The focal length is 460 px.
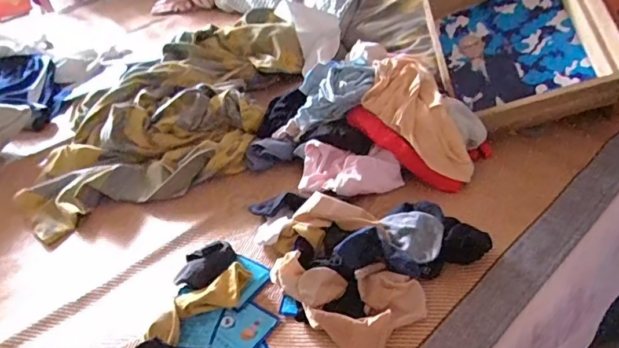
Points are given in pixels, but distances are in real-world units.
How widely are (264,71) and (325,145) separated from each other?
14.62 inches

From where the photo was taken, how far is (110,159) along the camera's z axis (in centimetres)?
99.7

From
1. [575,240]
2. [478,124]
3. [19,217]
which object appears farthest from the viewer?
[19,217]

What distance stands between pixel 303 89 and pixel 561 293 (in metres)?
0.577

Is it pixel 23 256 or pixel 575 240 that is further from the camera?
pixel 23 256

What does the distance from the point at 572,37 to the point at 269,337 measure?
83.6 centimetres

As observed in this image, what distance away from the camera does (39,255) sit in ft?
2.772

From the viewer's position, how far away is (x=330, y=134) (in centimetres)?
86.5

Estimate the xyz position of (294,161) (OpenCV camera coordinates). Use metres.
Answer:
(-0.029, -0.024, 0.933)

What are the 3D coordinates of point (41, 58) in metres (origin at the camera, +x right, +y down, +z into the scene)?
(-0.744, -0.317, 1.372)

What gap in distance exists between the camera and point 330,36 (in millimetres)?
1227

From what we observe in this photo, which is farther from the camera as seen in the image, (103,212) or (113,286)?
(103,212)

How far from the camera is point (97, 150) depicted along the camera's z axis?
1.005 metres

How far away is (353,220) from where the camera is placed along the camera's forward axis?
709mm

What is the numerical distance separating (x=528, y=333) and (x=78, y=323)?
66.3 cm

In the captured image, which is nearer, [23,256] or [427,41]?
[23,256]

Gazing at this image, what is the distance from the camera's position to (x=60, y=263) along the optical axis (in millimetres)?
832

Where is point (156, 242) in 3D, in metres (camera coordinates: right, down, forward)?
(-0.274, 0.124, 0.844)

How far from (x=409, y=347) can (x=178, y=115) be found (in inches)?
25.17

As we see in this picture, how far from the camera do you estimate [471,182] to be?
0.804 meters

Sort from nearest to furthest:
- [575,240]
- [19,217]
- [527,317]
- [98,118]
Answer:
[527,317] < [575,240] < [19,217] < [98,118]

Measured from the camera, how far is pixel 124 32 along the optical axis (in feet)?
5.306

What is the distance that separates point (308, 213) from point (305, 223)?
1.6 centimetres
